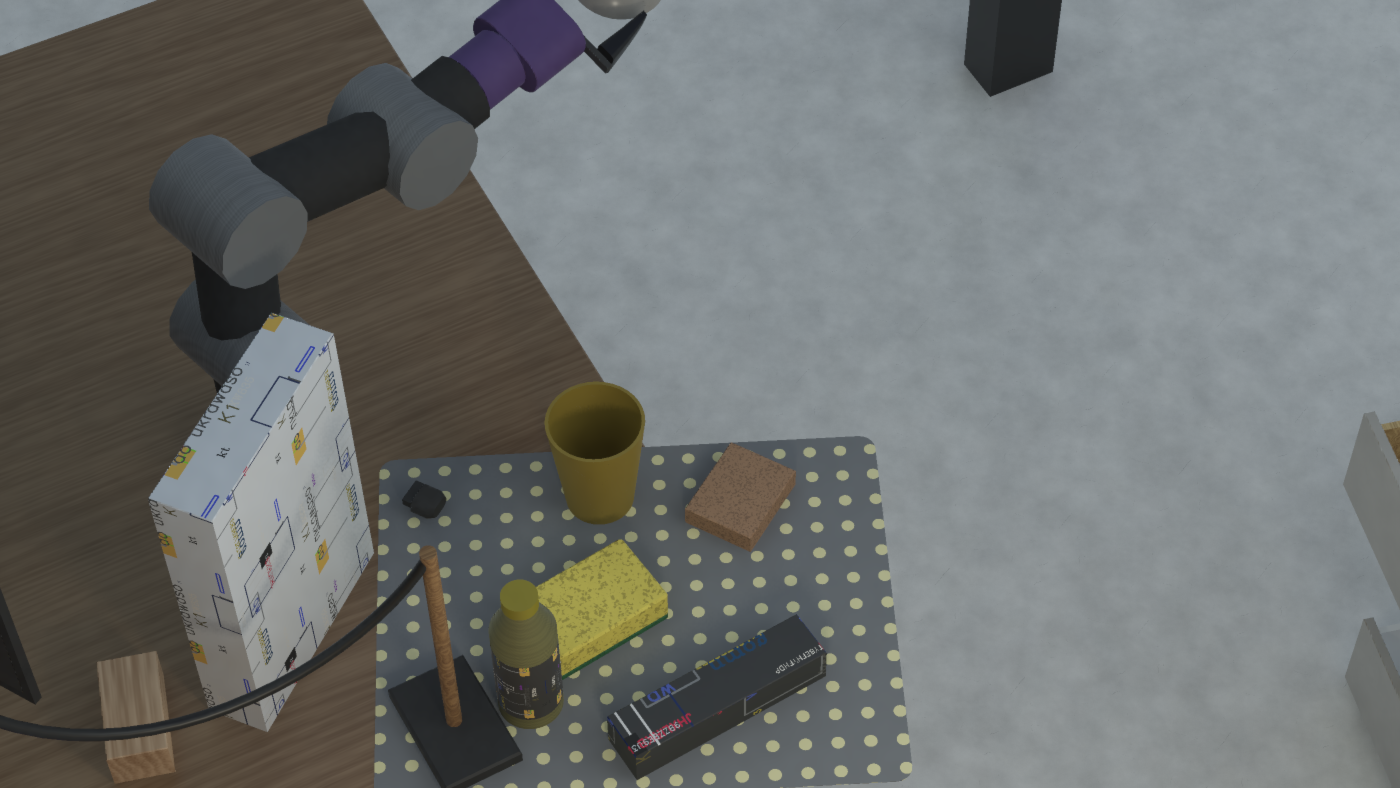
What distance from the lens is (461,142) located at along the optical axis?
2.320 m

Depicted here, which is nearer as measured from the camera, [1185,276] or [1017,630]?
[1017,630]

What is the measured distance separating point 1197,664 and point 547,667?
1.343 meters

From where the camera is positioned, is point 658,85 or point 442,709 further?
point 658,85

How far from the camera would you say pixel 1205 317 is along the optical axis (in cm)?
368.8

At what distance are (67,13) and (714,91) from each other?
950 millimetres

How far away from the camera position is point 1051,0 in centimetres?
383.3

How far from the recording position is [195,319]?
2321mm

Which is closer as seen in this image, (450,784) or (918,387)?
(450,784)

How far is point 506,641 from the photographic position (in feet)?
7.235

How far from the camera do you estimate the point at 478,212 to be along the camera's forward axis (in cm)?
263.8

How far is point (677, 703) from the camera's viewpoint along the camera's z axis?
2266 mm

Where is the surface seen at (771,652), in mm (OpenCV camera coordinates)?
(59, 212, 2294)

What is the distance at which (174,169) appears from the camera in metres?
2.210

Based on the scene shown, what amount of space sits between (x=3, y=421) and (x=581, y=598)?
22.27 inches

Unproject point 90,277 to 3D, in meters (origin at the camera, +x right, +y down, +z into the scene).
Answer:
(-0.565, -0.108, 2.595)

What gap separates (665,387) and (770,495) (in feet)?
4.025
